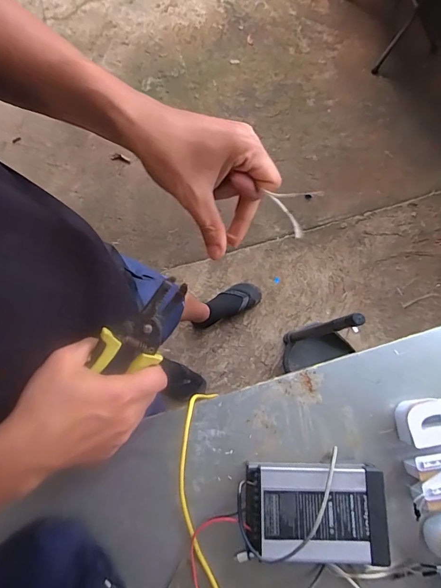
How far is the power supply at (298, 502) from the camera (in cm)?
49.0
